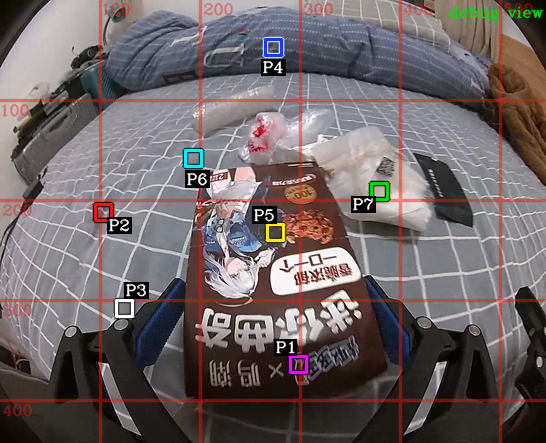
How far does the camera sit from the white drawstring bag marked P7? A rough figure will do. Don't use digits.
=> one hundred forty-eight millimetres
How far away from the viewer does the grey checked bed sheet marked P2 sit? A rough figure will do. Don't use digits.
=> one hundred ninety-four millimetres
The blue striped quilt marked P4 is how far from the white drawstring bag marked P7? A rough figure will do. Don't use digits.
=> five hundred ninety-nine millimetres
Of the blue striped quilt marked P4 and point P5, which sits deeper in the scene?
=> the blue striped quilt marked P4
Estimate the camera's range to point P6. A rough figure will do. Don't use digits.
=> two hundred thirty-eight millimetres
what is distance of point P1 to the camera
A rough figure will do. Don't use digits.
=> sixty-nine millimetres
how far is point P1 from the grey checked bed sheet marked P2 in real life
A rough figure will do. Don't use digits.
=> two hundred fifty-eight millimetres
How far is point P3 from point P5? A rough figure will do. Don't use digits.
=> one hundred thirty-four millimetres
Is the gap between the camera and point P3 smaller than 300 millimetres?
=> yep
